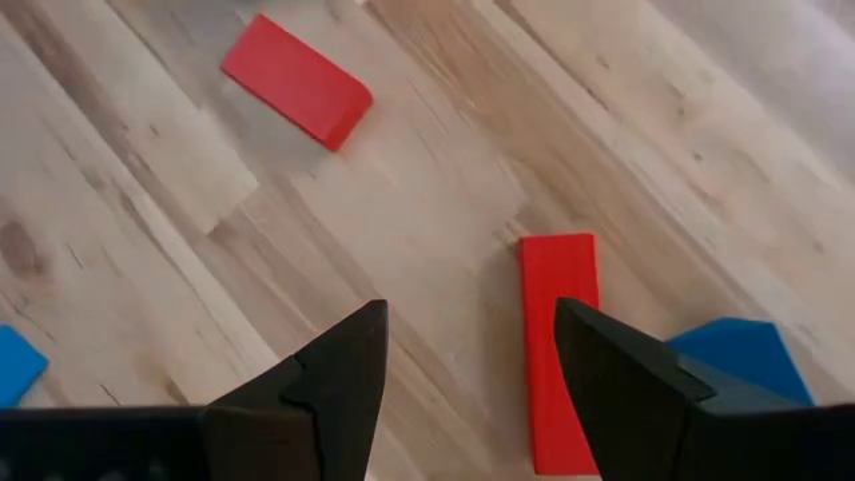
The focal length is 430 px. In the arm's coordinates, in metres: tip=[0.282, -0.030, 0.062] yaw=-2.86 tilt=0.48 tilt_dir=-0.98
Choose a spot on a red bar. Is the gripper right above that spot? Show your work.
Red bar: pixel (541, 345)
Spot straight below the gripper: (489, 303)
Error right in the picture ~ 0.020 m
Error up in the picture ~ -0.015 m
Picture right, in the arm's axes = (cos(yaw), sin(yaw)) = (cos(-2.86), sin(-2.86)) = (-0.961, -0.278)
Picture up, in the arm's axes = (-sin(yaw), cos(yaw)) = (0.278, -0.961)
Move = error right * picture right + error up * picture up = 0.020 * (-0.961, -0.278) + (-0.015) * (0.278, -0.961) = (-0.023, 0.009) m
Goal = tip + move = (0.282, -0.030) + (-0.023, 0.009) = (0.259, -0.021) m
Length of the move = sqrt((-0.023)**2 + 0.009**2) = 0.025 m
Lined up (within 0.02 m)? 0.025 >= 0.02, so no
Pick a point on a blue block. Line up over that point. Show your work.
Blue block: pixel (742, 356)
Spot straight below the gripper: (489, 303)
Error right in the picture ~ 0.090 m
Error up in the picture ~ -0.018 m
Picture right, in the arm's axes = (cos(yaw), sin(yaw)) = (cos(-2.86), sin(-2.86)) = (-0.961, -0.278)
Picture up, in the arm's axes = (-sin(yaw), cos(yaw)) = (0.278, -0.961)
Move = error right * picture right + error up * picture up = 0.090 * (-0.961, -0.278) + (-0.018) * (0.278, -0.961) = (-0.091, -0.008) m
Goal = tip + move = (0.282, -0.030) + (-0.091, -0.008) = (0.191, -0.038) m
Length of the move = sqrt((-0.091)**2 + (-0.008)**2) = 0.091 m
Lined up before moving (within 0.02 m)? 0.091 >= 0.02, so no
